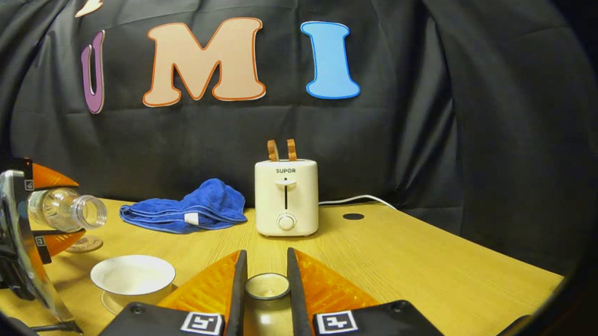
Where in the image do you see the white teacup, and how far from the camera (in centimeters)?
(132, 273), 16.3 centimeters

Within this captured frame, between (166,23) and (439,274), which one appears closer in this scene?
(439,274)

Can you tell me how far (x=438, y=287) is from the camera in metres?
0.22

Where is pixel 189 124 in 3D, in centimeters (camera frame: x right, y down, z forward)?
(-33.2, -14.8, 62.8)

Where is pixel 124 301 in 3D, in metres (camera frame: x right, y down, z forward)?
(-0.147, 0.141, 0.125)

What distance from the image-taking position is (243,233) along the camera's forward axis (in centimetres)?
49.7

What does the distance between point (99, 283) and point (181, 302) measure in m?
0.15

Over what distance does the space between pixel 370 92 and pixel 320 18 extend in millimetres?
346

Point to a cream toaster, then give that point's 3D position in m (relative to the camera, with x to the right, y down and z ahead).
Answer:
(285, 197), at (-0.025, 0.067, 0.449)

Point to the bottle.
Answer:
(66, 210)

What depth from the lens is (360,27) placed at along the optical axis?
65.5 centimetres

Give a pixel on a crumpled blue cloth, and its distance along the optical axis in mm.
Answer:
(188, 209), 503 mm

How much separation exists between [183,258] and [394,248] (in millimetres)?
376

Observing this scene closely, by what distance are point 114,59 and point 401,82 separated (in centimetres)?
100.6

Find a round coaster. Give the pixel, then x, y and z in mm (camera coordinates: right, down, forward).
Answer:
[87, 244], at (-379, 174, 263)

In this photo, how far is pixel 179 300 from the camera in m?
0.07

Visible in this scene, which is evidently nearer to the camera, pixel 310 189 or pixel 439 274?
pixel 439 274

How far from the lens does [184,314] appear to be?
0.200 ft

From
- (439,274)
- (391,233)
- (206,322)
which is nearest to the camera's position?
(206,322)

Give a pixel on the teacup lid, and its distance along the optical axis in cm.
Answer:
[268,319], 9.1 cm

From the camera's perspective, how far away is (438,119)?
0.66 metres

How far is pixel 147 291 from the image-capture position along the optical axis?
140 mm

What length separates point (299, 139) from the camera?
688 mm
